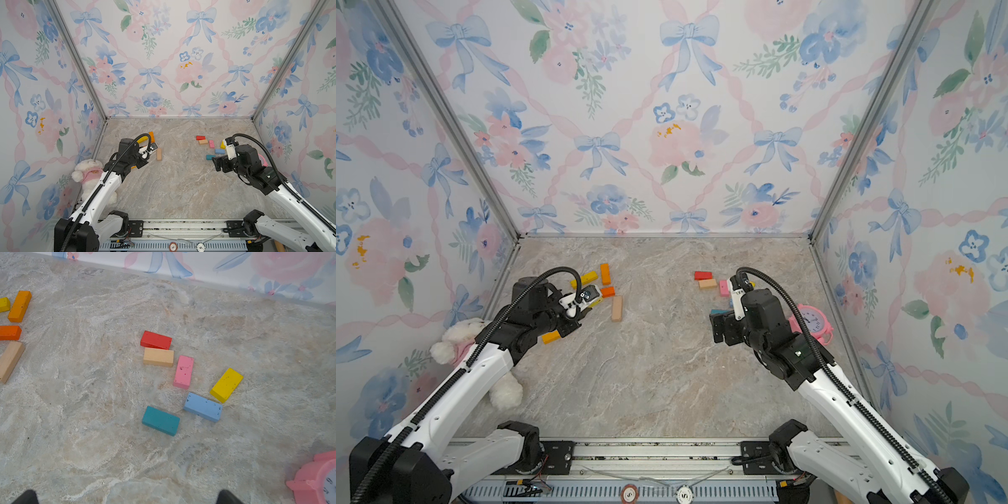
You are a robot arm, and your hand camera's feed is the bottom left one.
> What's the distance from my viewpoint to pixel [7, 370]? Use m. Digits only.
0.324
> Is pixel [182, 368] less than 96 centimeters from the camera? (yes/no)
Yes.
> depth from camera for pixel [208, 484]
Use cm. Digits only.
30.6
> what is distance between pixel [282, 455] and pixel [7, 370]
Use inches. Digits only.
20.5
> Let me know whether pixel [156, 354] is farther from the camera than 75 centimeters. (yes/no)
No.
